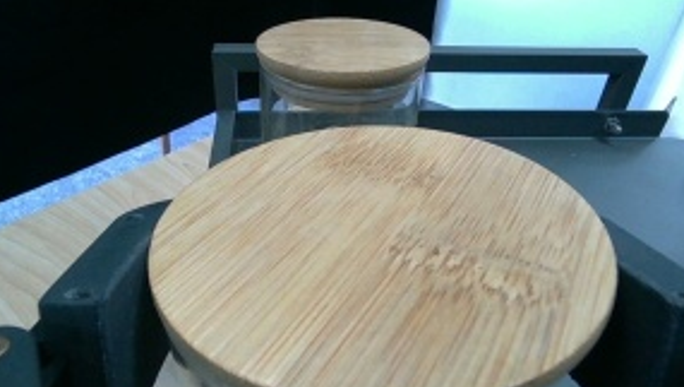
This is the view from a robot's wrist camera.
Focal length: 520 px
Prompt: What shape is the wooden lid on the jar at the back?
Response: Round

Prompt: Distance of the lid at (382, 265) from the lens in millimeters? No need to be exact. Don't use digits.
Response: Seventy-one millimetres.

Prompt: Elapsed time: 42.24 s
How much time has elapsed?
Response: The elapsed time is 42.24 s.

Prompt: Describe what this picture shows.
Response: A close view past dark gripper parts shows a round wooden lid in front, with a clear jar with a similar lid and a dark metal frame behind it.

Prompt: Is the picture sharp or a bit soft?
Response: A bit soft

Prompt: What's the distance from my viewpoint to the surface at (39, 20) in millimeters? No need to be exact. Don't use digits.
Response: Nine hundred twenty-nine millimetres.

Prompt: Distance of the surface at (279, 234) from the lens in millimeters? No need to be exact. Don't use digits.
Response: Seventy-six millimetres.

